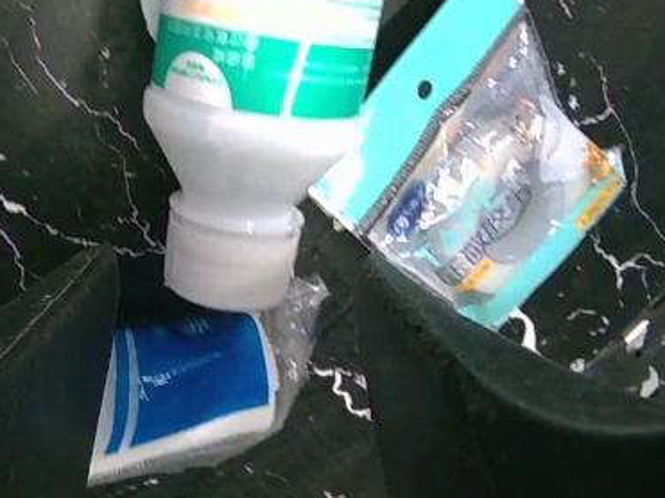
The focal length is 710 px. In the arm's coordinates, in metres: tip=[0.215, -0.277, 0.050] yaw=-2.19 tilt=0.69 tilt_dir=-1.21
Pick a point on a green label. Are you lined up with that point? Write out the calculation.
Green label: at (221, 67)
Going straight down, the gripper lands at: (233, 267)
Gap right in the image ≈ -0.006 m
Gap up in the image ≈ 0.044 m
Image right, in the arm's axes = (cos(yaw), sin(yaw)) = (cos(-2.19), sin(-2.19)) = (-0.580, -0.814)
Image up, in the arm's axes = (-sin(yaw), cos(yaw)) = (0.814, -0.580)
Move = gap right · image right + gap up · image up = -0.006 · (-0.580, -0.814) + 0.044 · (0.814, -0.580) = (0.039, -0.021) m
Target = tip + move = (0.215, -0.277) + (0.039, -0.021) = (0.254, -0.298) m
Distance to move = √(0.039² + (-0.021)²) = 0.044 m
Lined up (within 0.02 m)? 0.044 ≥ 0.02, so no
